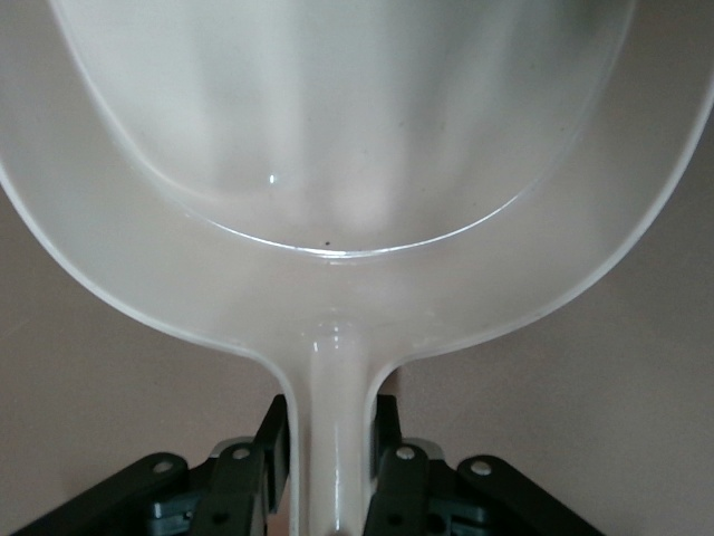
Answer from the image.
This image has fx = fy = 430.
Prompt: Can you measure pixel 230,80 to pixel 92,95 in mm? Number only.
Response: 51

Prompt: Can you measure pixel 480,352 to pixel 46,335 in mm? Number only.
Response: 214

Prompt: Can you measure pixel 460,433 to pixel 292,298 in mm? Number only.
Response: 121

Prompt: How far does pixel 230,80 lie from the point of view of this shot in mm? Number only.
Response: 165

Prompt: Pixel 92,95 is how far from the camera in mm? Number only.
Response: 159

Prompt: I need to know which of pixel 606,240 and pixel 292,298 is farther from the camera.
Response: pixel 292,298

